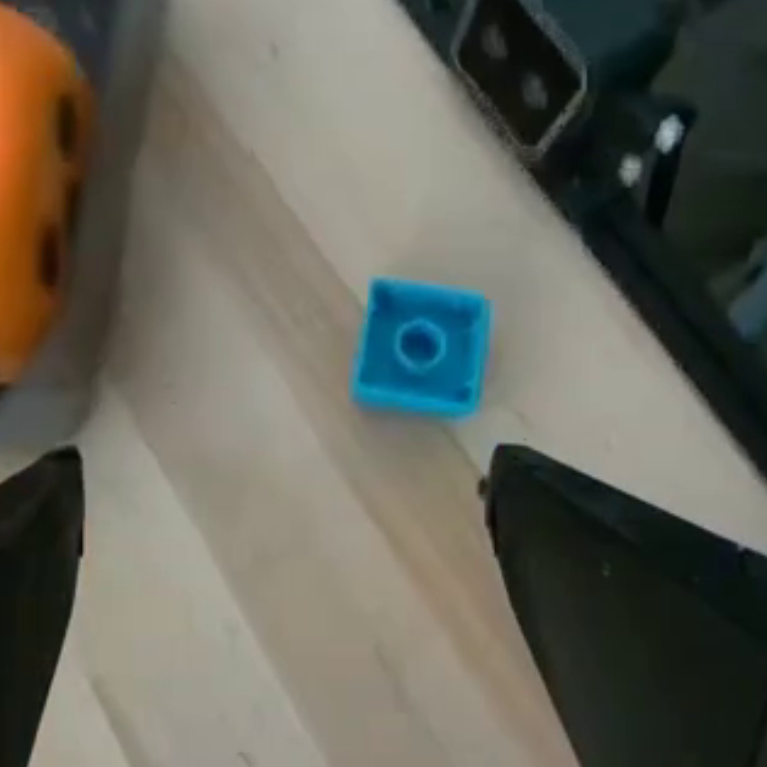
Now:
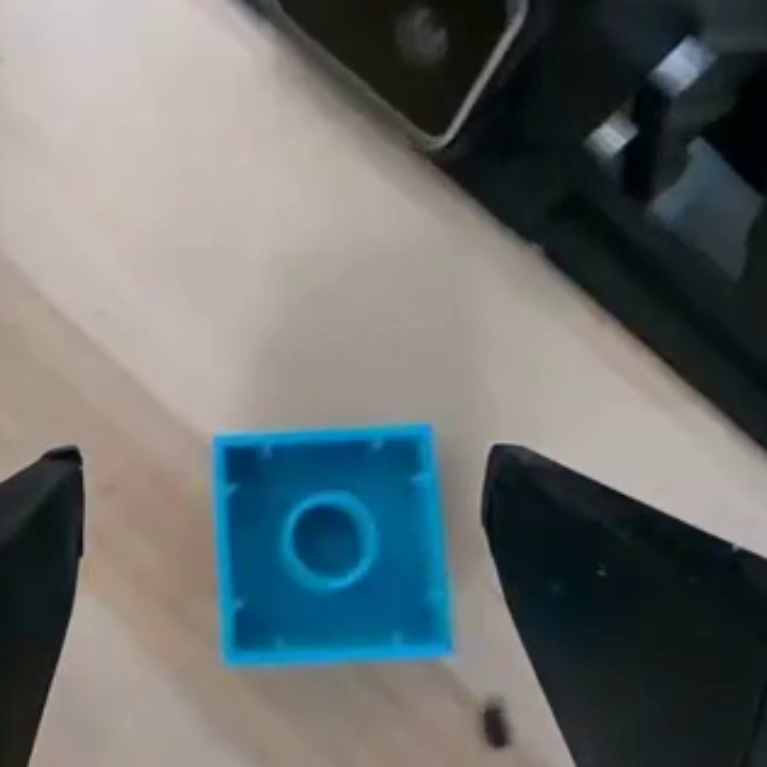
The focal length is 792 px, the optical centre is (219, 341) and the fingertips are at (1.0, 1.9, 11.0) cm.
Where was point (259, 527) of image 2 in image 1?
[384, 327]
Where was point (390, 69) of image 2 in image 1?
[517, 110]
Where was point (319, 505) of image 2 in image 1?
[419, 325]
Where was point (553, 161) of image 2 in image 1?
[602, 186]
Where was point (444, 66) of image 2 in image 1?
[543, 113]
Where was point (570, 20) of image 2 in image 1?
[614, 100]
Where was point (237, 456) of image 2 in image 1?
[379, 290]
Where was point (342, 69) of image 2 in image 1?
[488, 104]
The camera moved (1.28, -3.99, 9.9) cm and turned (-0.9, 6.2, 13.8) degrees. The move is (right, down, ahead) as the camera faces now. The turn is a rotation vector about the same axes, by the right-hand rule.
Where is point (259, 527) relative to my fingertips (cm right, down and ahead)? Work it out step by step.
In image 1: (384, 327)
Lens distortion: small
With the camera's turn undone = (384, 327) rotated by (0.9, -6.2, -13.8) degrees = (288, 287)
Shift in y = 287 - 527 = -240 px
Pixels from centre = 287 - 341 = -54 px
Depth = (focal length * move down - pixels from centre * move ahead) / shift = (792 * (-3.99) - (-54) * 9.9) / (-240) = (-3160.08 - (-534.6)) / (-240) = -2625.48 / (-240) = 10.9 cm
Right of the camera = (x - centre x) * depth / focal length = (259 - 219) * 10.9 / 792 = 0.6 cm
Down from the camera = (y - centre y) * depth / focal length = (527 - 341) * 10.9 / 792 = 2.6 cm
From the fingertips = (right, down, depth) - fingertips = (0.6, 2.6, 10.9) - (1.0, 1.9, 11.0) = (-0.4, 0.7, -0.1) cm
Between the fingers? yes
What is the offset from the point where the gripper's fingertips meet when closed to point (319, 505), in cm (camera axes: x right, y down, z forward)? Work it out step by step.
In image 1: (419, 325)
Lens distortion: small
With the camera's turn undone = (419, 325) rotated by (0.9, -6.2, -13.8) degrees = (320, 277)
Shift in y = 277 - 505 = -228 px
Pixels from centre = 277 - 341 = -64 px
Depth = (focal length * move down - pixels from centre * move ahead) / shift = (792 * (-3.99) - (-64) * 9.9) / (-228) = (-3160.08 - (-633.6)) / (-228) = -2526.48 / (-228) = 11.1 cm
Right of the camera = (x - centre x) * depth / focal length = (319 - 219) * 11.1 / 792 = 1.4 cm
Down from the camera = (y - centre y) * depth / focal length = (505 - 341) * 11.1 / 792 = 2.3 cm
From the fingertips = (right, down, depth) - fingertips = (1.4, 2.3, 11.1) - (1.0, 1.9, 11.0) = (0.4, 0.4, 0.1) cm
Between the fingers? yes
